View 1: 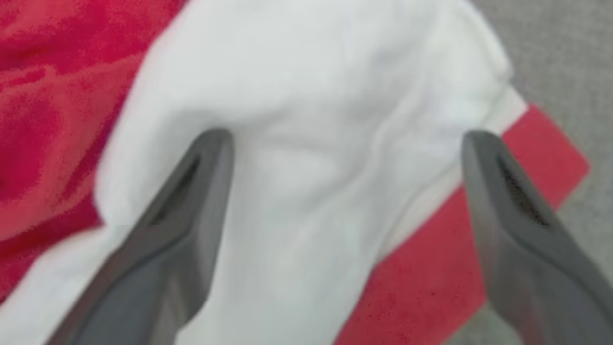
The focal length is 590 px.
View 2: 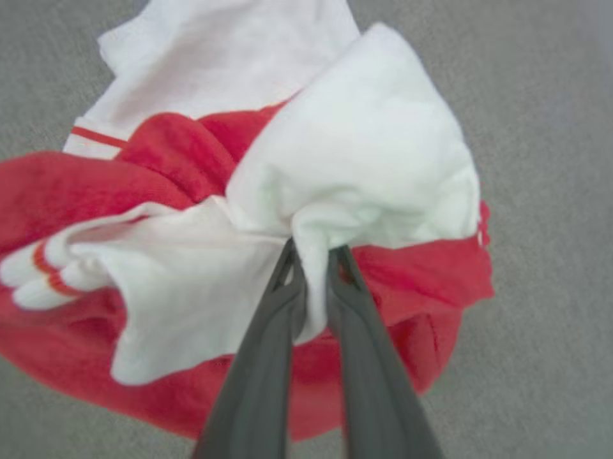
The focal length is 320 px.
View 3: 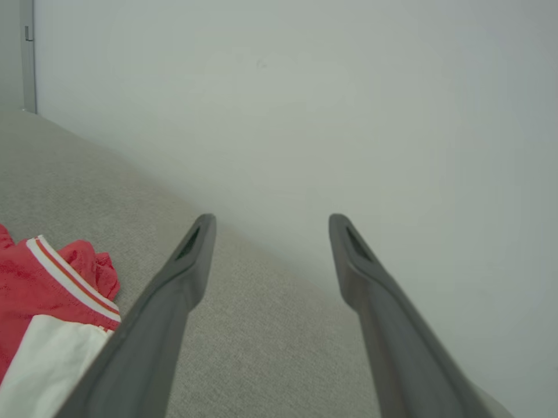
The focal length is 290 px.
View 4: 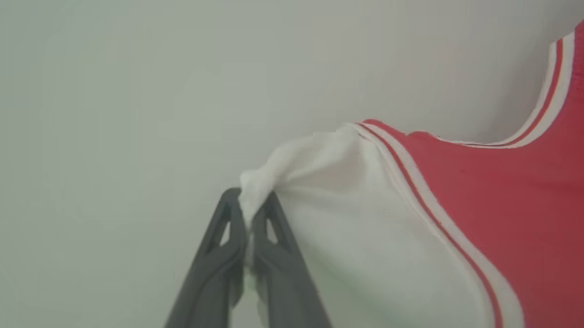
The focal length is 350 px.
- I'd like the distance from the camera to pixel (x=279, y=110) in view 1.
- Roughly 119 mm
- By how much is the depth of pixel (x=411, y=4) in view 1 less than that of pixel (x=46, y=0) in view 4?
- 77 mm
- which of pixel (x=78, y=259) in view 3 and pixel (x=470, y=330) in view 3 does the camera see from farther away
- Pixel (x=470, y=330) in view 3
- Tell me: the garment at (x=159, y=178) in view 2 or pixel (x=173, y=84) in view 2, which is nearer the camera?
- The garment at (x=159, y=178) in view 2
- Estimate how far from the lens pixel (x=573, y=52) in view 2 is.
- Roughly 200 mm
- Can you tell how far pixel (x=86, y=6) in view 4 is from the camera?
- Roughly 208 mm
